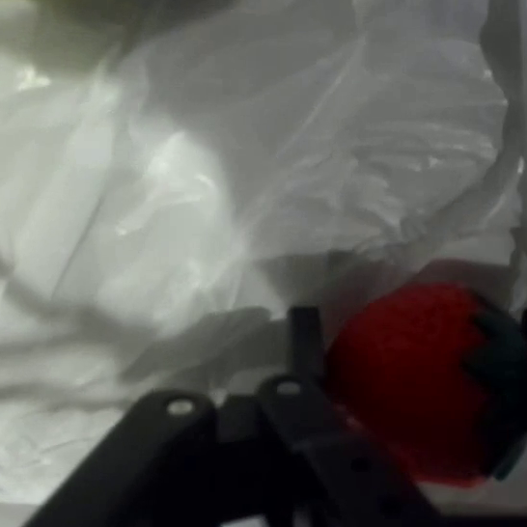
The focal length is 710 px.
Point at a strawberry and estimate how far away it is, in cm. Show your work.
Position in the image: (413, 384)
Opposite edges: (369, 304), (518, 454)
Apparent span = sqrt((518 - 369)**2 + (454 - 304)**2) = 211 px
Physical span ~ 4.3 cm
Depth = focal length * physical span / apparent span = 710 * 4.3 / 211 = 14.5 cm
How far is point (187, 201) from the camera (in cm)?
15.5
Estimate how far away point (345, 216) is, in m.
0.16
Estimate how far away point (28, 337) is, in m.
0.16
